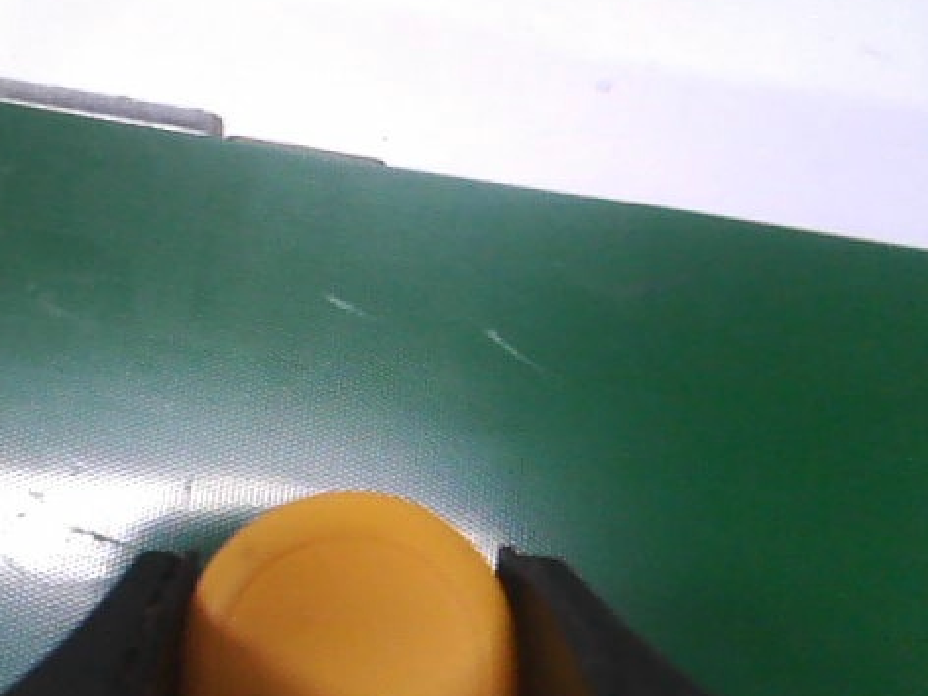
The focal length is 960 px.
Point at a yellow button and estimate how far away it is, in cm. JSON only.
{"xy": [352, 657], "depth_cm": 10.4}
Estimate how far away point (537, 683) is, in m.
0.105
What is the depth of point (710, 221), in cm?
19.8
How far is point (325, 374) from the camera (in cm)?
18.6
